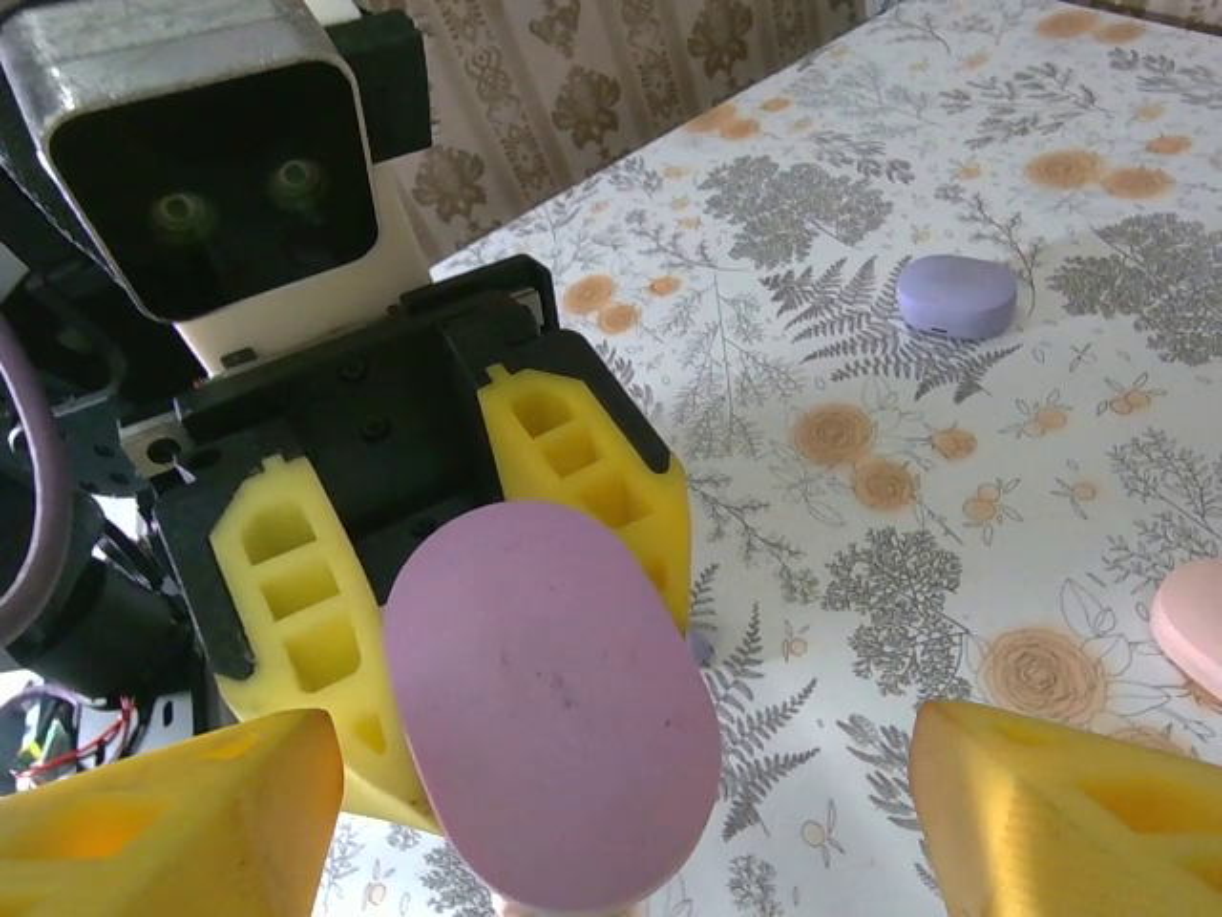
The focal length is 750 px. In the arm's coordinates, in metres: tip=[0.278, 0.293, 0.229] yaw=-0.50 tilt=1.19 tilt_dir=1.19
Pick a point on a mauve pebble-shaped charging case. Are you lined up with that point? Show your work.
Mauve pebble-shaped charging case: pixel (554, 705)
Going straight down, the gripper lands at: (641, 761)
Offset right in the image ≈ -0.010 m
Offset up in the image ≈ 0.007 m
Image right, in the arm's axes = (cos(yaw), sin(yaw)) = (cos(-0.50), sin(-0.50)) = (0.878, -0.479)
Image up, in the arm's axes = (-sin(yaw), cos(yaw)) = (0.479, 0.878)
Move = offset right × image right + offset up × image up = -0.010 × (0.878, -0.479) + 0.007 × (0.479, 0.878) = (-0.005, 0.011) m
Target = tip + move = (0.278, 0.293) + (-0.005, 0.011) = (0.273, 0.304) m
Distance to move = √((-0.005)² + 0.011²) = 0.012 m
Lined up (within 0.02 m)? 0.012 < 0.02, so yes
